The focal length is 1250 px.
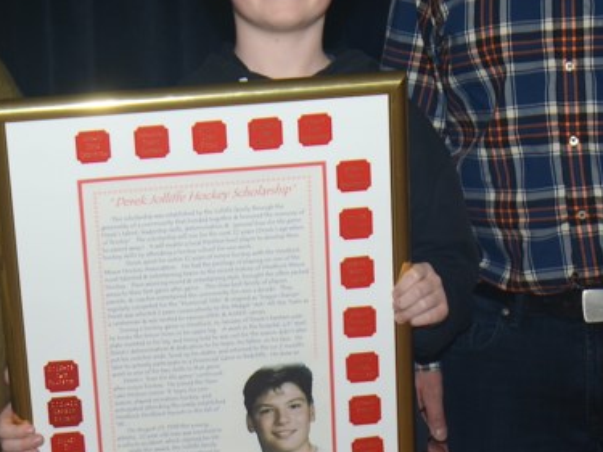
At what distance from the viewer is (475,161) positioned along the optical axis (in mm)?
2195

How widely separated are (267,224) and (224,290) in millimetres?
116

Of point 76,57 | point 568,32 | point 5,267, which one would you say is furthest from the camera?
point 76,57

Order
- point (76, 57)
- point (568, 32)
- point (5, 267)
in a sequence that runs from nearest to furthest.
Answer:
point (5, 267) → point (568, 32) → point (76, 57)

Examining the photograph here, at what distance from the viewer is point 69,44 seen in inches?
123

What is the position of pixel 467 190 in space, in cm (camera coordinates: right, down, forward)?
(29, -6, 221)

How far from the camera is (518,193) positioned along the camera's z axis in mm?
2156

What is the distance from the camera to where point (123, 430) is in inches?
74.2

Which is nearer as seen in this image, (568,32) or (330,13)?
(568,32)

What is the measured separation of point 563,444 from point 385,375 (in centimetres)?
44

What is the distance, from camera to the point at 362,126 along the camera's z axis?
1.82 metres

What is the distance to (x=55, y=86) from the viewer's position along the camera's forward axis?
313cm

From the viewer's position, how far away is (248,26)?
6.37ft

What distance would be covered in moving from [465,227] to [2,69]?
2.64 feet

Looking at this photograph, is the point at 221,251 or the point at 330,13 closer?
the point at 221,251

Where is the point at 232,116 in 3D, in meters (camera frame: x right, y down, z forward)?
(-0.10, -0.16, 1.78)

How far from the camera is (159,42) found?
314 cm

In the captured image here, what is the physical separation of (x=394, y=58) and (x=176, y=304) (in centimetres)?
70

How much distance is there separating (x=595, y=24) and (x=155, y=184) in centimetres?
82

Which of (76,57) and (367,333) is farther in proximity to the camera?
(76,57)

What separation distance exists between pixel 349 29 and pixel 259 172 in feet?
5.08

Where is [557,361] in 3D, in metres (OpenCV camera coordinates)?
(0.42, 0.22, 2.16)

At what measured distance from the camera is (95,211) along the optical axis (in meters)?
1.78
